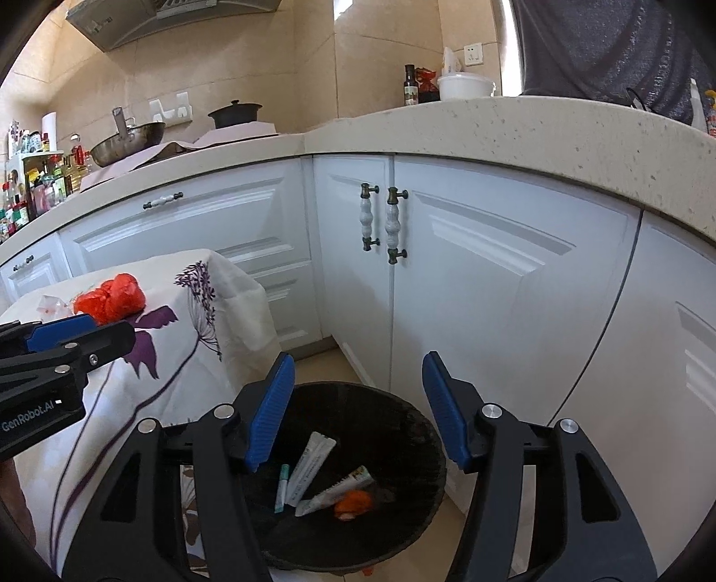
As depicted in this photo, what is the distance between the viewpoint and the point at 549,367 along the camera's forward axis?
22.2 cm

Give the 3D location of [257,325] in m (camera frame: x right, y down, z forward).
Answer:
(-0.193, 0.067, 0.505)

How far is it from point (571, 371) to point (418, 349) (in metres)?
0.278

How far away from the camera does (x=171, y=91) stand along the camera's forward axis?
2.468 feet

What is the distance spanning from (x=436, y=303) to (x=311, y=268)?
543 millimetres

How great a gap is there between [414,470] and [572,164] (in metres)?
0.362

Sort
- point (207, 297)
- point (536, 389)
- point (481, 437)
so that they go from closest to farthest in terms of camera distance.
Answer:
point (481, 437) < point (536, 389) < point (207, 297)

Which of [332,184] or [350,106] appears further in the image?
[350,106]

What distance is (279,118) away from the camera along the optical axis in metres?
1.035

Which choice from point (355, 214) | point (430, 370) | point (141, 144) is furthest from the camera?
point (141, 144)

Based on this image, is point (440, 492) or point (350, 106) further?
point (350, 106)

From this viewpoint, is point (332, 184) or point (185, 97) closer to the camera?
point (332, 184)

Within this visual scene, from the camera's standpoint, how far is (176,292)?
0.895 ft

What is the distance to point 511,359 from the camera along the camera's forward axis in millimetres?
270

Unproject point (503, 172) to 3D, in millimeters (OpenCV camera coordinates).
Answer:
(137, -112, 219)

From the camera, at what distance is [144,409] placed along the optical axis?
167 millimetres

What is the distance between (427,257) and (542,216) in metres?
0.189

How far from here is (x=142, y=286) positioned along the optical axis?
0.953 feet

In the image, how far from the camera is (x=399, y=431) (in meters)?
0.336

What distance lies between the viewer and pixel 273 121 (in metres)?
1.031

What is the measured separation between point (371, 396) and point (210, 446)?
32.9 centimetres

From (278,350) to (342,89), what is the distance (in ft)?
2.502

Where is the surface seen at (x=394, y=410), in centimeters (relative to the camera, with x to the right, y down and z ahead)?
(4.9, 16.0, 34.5)
